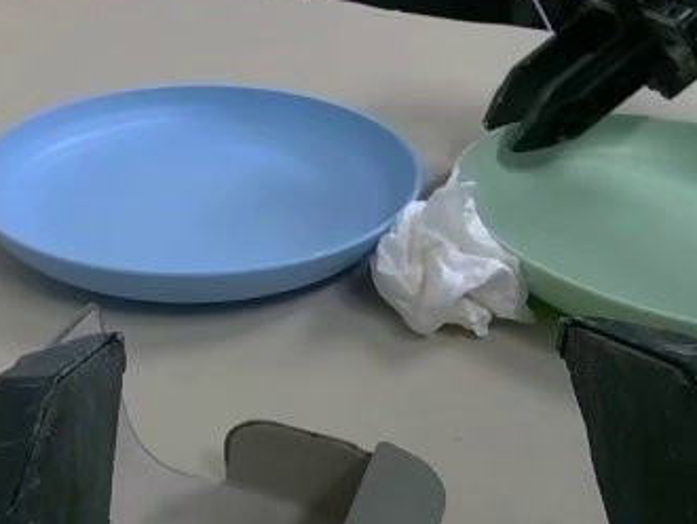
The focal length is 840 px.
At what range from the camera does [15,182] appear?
34.9 centimetres

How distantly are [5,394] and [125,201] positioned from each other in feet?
0.964

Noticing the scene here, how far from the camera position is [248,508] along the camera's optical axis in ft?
0.696

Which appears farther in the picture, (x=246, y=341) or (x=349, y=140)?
(x=349, y=140)

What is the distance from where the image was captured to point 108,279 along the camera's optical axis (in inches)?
11.06

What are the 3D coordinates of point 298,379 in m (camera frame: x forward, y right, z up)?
(0.260, -0.016, -0.037)

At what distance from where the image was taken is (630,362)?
90 millimetres

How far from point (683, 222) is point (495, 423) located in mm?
175

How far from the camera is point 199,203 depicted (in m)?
0.362

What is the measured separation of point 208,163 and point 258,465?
21.6 centimetres

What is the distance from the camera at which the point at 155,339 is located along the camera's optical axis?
271mm

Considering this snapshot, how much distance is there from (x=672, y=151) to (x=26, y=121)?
312 millimetres

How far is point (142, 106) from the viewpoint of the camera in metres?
0.436

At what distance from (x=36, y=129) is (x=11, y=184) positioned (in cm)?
5.2

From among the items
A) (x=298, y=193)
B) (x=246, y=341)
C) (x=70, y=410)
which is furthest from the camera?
(x=298, y=193)

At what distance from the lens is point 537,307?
309 millimetres

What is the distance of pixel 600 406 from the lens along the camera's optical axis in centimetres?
9.8

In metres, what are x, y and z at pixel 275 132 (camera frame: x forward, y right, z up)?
(0.432, -0.038, 0.067)

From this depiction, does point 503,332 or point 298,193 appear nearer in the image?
point 503,332

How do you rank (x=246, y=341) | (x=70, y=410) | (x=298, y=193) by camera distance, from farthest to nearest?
1. (x=298, y=193)
2. (x=246, y=341)
3. (x=70, y=410)

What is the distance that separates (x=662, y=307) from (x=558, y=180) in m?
0.101

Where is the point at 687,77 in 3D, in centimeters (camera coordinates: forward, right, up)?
(38.3, 14.9, 8.2)
